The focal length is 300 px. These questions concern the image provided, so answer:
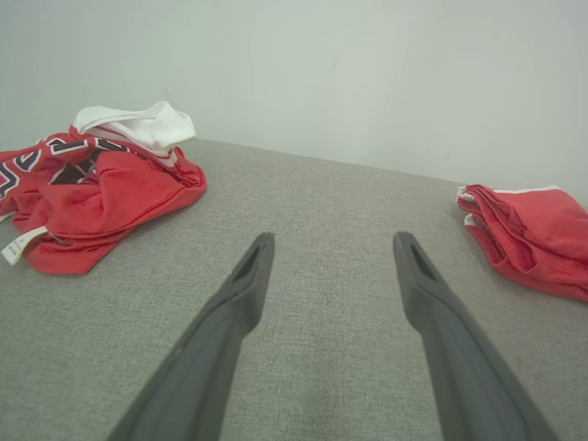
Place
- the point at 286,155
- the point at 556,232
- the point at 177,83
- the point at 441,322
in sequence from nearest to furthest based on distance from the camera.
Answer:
the point at 441,322, the point at 556,232, the point at 286,155, the point at 177,83

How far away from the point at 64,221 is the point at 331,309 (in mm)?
209

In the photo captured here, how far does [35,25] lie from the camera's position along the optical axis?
1.971 feet

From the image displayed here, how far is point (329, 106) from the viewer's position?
23.37 inches

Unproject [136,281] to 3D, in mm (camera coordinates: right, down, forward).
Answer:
(-115, 45, 230)

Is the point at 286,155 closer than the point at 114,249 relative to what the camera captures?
No

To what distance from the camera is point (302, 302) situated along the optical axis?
0.220 meters

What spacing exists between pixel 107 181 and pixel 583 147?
0.826 metres

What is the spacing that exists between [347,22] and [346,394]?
0.577 m

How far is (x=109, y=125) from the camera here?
28.8cm

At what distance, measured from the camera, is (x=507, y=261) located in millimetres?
236

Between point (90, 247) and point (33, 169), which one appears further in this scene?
point (33, 169)

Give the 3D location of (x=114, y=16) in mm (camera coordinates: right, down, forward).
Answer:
(-324, -370, 575)

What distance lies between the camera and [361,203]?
34.2 cm

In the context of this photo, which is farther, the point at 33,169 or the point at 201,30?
the point at 201,30

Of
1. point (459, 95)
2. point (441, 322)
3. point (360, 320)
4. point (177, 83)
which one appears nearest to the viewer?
point (441, 322)

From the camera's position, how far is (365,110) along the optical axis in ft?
1.923

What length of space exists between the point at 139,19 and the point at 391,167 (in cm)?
55.3

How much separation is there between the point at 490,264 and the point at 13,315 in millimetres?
374

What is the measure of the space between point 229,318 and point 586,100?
0.777 metres

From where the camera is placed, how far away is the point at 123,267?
240 mm

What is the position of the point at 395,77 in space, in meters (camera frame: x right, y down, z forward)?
(0.194, -0.271, 0.549)

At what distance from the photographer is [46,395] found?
17.0 centimetres
